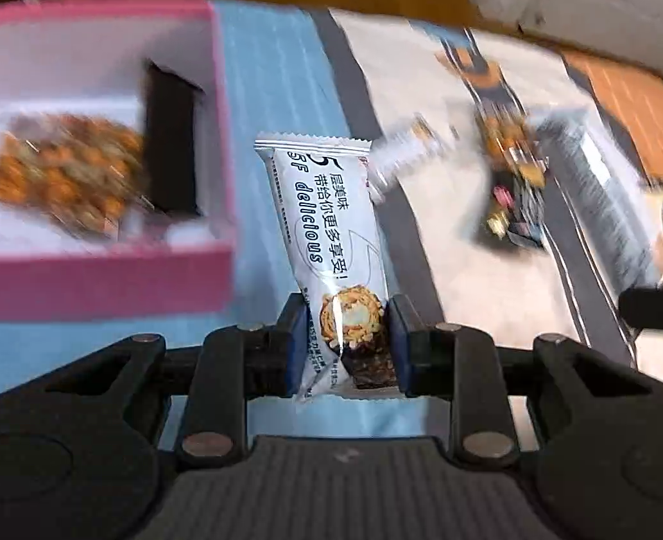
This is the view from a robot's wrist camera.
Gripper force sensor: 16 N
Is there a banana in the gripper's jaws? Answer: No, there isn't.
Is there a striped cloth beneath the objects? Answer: Yes, there is.
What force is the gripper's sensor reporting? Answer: The gripper's force sensor reports 16 N.
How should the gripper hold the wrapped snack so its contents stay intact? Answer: Gently, without squeezing hard.
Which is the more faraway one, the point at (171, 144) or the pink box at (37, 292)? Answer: point at (171, 144)
